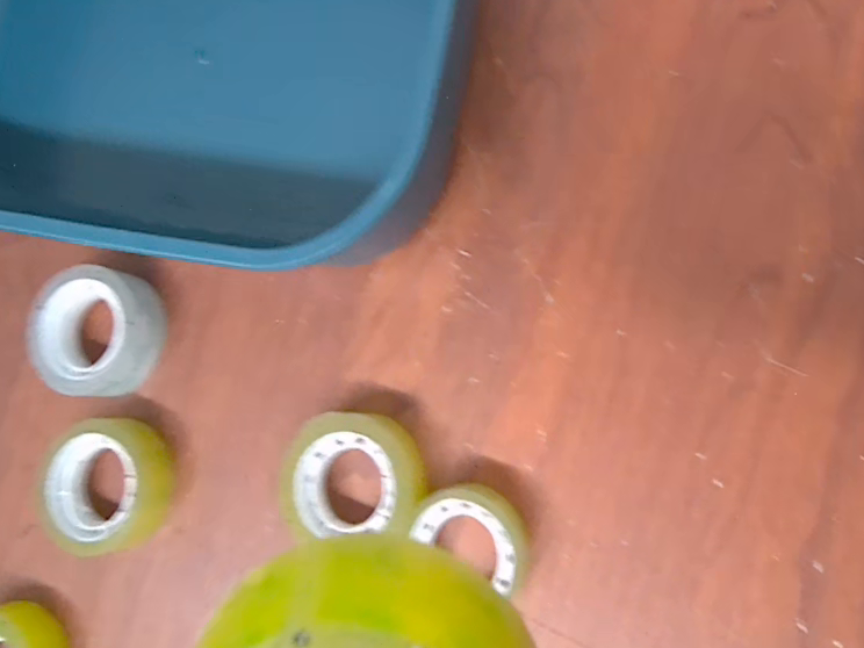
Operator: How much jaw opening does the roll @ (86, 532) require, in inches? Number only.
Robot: 1.9
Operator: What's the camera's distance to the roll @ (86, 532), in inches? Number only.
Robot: 11.3
